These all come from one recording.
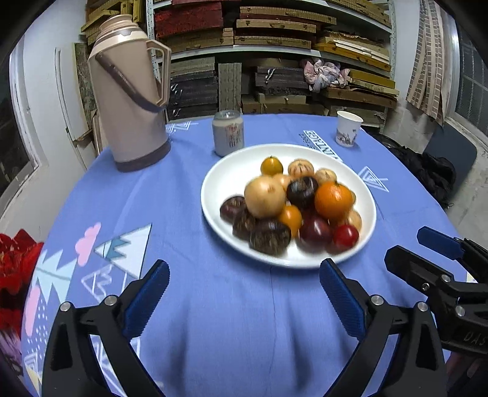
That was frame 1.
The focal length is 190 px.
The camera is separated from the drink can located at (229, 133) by 34.7 cm.
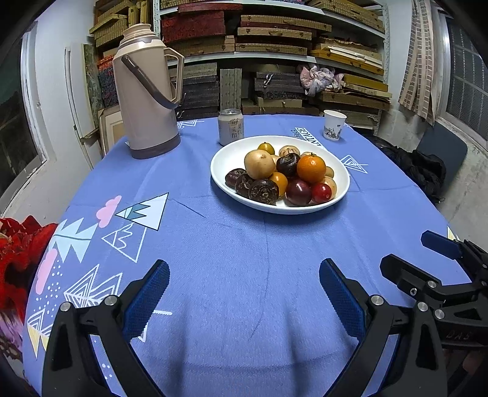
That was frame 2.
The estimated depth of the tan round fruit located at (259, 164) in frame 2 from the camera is 25.6 cm.
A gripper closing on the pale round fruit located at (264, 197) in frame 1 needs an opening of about 4.3 cm.
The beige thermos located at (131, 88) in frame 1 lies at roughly 25.4 cm from the camera.
